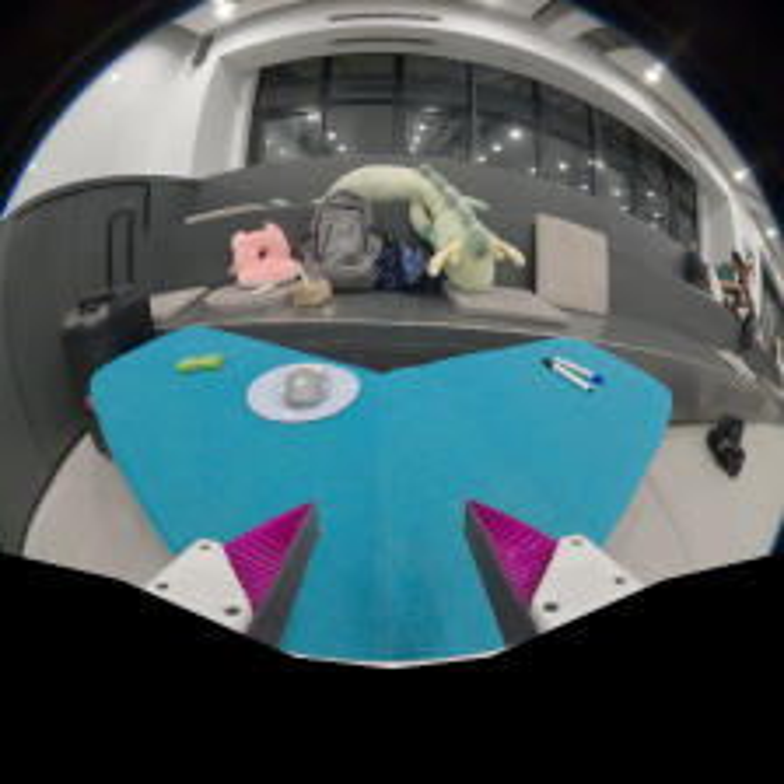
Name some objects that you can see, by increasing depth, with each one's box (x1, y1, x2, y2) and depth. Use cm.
gray computer mouse: [284, 368, 329, 410], 46.9 cm
green object: [175, 354, 224, 374], 56.3 cm
beige cushion: [150, 287, 206, 326], 98.7 cm
green dragon plush toy: [329, 164, 525, 290], 105.5 cm
beige cushion: [444, 280, 570, 326], 105.8 cm
gray backpack: [301, 189, 382, 290], 113.3 cm
pink plush pillow: [228, 224, 301, 287], 121.7 cm
beige cushion: [536, 214, 609, 315], 123.8 cm

